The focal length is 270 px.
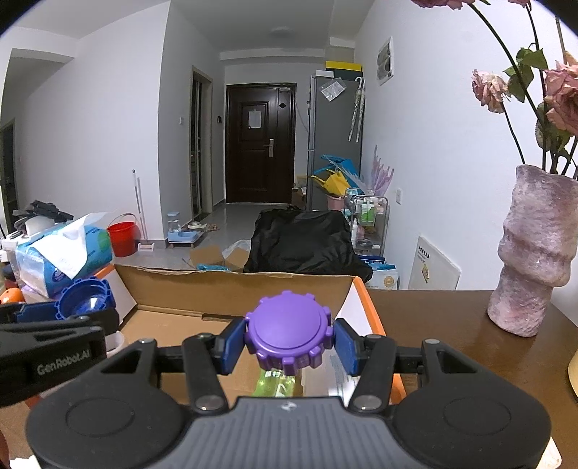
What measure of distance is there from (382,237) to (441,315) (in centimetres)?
156.3

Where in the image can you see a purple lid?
[289, 332]

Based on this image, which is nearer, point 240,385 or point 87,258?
point 240,385

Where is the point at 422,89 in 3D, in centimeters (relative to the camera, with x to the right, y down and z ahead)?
(70.9, -91.9, 110.1)

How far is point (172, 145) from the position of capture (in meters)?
2.526

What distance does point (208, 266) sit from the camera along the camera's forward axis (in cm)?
171.6

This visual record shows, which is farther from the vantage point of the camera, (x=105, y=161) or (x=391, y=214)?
(x=105, y=161)

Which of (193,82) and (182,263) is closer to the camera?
(182,263)

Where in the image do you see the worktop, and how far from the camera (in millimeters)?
[452,325], 331 millimeters

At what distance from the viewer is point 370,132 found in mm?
2235

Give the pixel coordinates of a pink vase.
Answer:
(535, 253)

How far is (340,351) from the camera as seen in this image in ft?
0.395

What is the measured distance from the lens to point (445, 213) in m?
1.020

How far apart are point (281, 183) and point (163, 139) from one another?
2440mm

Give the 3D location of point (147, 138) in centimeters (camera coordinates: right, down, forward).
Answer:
(-137.3, -117.7, 214.0)

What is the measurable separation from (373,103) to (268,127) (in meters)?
2.446

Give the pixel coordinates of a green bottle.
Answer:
(275, 383)

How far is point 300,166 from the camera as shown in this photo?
4327 millimetres

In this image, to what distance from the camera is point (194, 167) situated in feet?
10.829

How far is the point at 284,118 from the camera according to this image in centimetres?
401.4

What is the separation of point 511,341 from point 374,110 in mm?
2325
